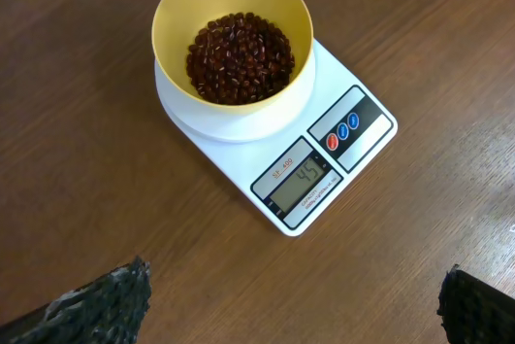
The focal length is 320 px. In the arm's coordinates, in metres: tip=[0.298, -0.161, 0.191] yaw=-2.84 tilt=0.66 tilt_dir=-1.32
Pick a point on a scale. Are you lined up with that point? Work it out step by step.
Scale: at (292, 151)
Where the gripper would land if lowered vertically: (290, 252)
Offset right in the picture: about 0.001 m
Offset up in the picture: about 0.090 m
Picture right, in the arm's axes = (cos(yaw), sin(yaw)) = (cos(-2.84), sin(-2.84)) = (-0.955, -0.297)
Picture up, in the arm's axes = (-sin(yaw), cos(yaw)) = (0.297, -0.955)
Move = offset right * picture right + offset up * picture up = 0.001 * (-0.955, -0.297) + 0.090 * (0.297, -0.955) = (0.026, -0.086) m
Goal = tip + move = (0.298, -0.161) + (0.026, -0.086) = (0.324, -0.247) m
Distance to move = sqrt(0.026^2 + (-0.086)^2) = 0.090 m
Lined up (within 0.02 m)? 0.090 >= 0.02, so no
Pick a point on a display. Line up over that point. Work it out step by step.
Display: at (306, 175)
Where the gripper would land if lowered vertically: (290, 252)
Offset right in the picture: about 0.014 m
Offset up in the picture: about 0.069 m
Picture right, in the arm's axes = (cos(yaw), sin(yaw)) = (cos(-2.84), sin(-2.84)) = (-0.955, -0.297)
Picture up, in the arm's axes = (-sin(yaw), cos(yaw)) = (0.297, -0.955)
Move = offset right * picture right + offset up * picture up = 0.014 * (-0.955, -0.297) + 0.069 * (0.297, -0.955) = (0.007, -0.070) m
Goal = tip + move = (0.298, -0.161) + (0.007, -0.070) = (0.305, -0.231) m
Distance to move = sqrt(0.007^2 + (-0.070)^2) = 0.070 m
Lined up already (within 0.02 m)? 0.070 >= 0.02, so no
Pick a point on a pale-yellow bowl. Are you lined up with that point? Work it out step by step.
Pale-yellow bowl: at (184, 13)
Where the gripper would land if lowered vertically: (290, 252)
Offset right in the picture: about -0.089 m
Offset up in the picture: about 0.191 m
Picture right, in the arm's axes = (cos(yaw), sin(yaw)) = (cos(-2.84), sin(-2.84)) = (-0.955, -0.297)
Picture up, in the arm's axes = (-sin(yaw), cos(yaw)) = (0.297, -0.955)
Move = offset right * picture right + offset up * picture up = -0.089 * (-0.955, -0.297) + 0.191 * (0.297, -0.955) = (0.142, -0.156) m
Goal = tip + move = (0.298, -0.161) + (0.142, -0.156) = (0.440, -0.317) m
Distance to move = sqrt(0.142^2 + (-0.156)^2) = 0.211 m
Lined up (within 0.02 m)? 0.211 >= 0.02, so no
